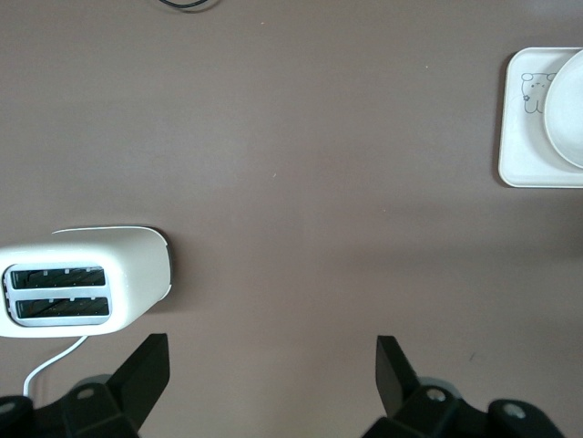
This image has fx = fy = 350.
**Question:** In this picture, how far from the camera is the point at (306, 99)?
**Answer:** 578 mm

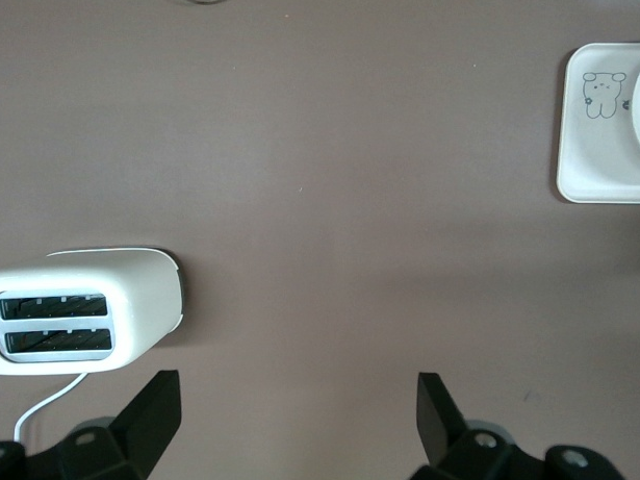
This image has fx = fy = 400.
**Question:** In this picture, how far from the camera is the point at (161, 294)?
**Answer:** 536 mm

